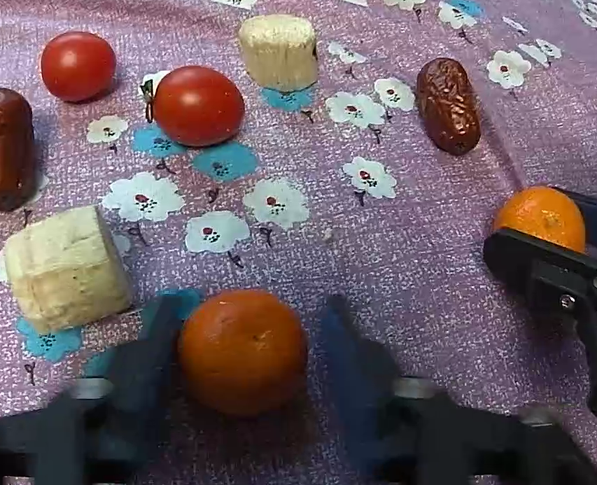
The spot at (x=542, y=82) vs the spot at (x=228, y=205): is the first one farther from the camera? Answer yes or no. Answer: yes
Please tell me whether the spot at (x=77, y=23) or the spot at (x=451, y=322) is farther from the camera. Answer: spot at (x=77, y=23)
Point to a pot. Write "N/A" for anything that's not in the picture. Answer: N/A
